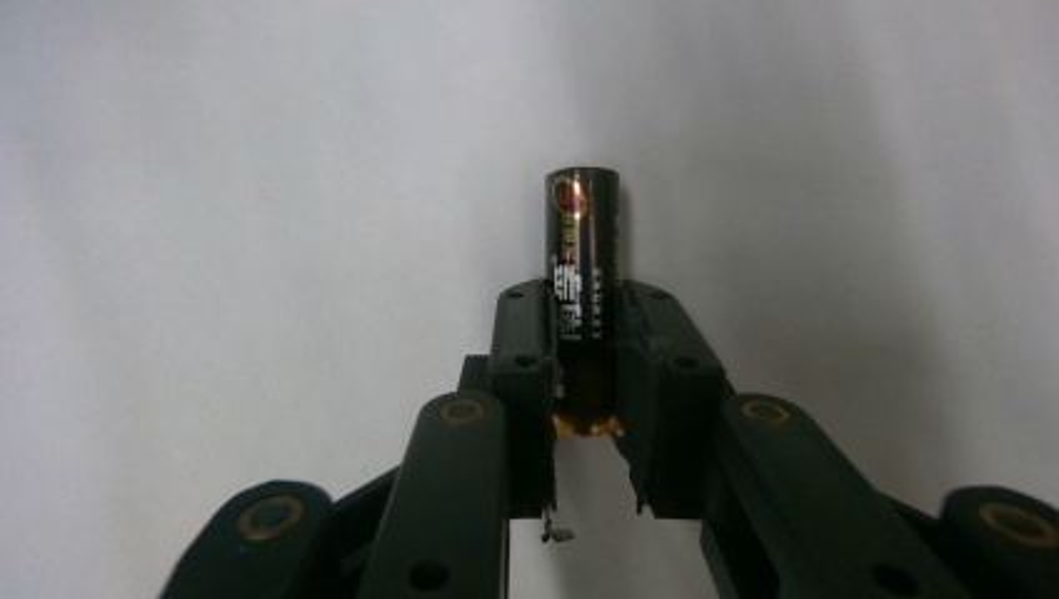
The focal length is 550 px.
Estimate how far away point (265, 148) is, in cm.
11.4
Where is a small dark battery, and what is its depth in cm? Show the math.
Position in the image: (578, 188)
Edges: (581, 168), (581, 433)
Apparent size = 433 - 168 = 265 px
True size ≈ 4.4 cm
Distance from the camera = focal length · true size / apparent size = 550 · 4.4 / 265 = 9.1 cm
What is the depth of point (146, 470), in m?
0.115
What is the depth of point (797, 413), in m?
0.070
